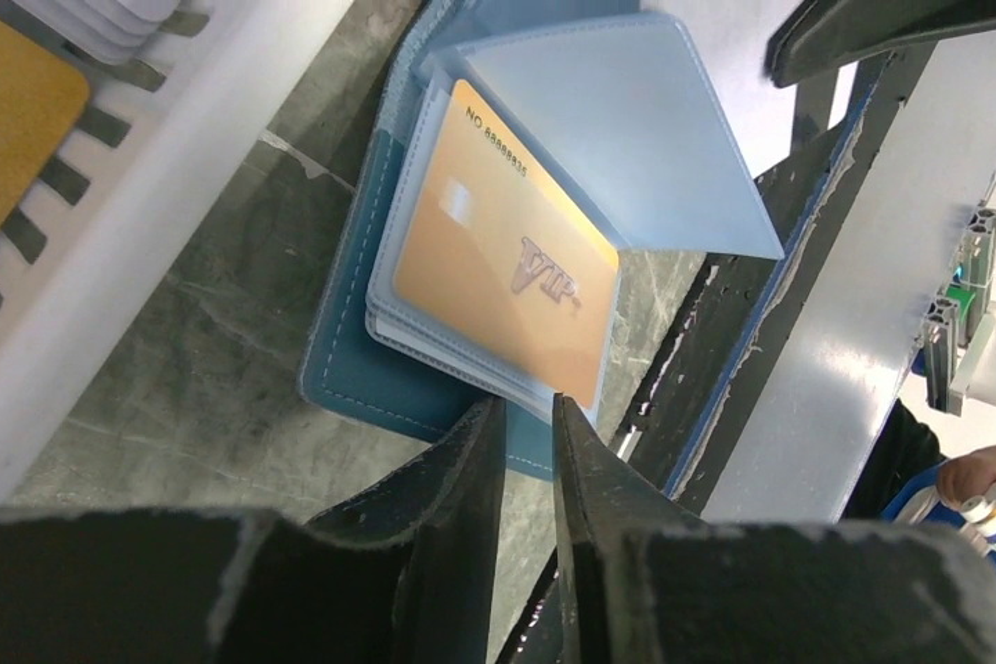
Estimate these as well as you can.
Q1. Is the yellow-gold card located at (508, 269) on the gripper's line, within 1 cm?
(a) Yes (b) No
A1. (b)

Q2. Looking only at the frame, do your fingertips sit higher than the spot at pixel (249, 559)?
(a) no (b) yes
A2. (b)

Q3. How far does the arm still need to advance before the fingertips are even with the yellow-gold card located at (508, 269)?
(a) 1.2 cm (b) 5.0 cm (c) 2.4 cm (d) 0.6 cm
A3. (c)

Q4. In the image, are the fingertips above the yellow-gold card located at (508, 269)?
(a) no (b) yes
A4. (a)

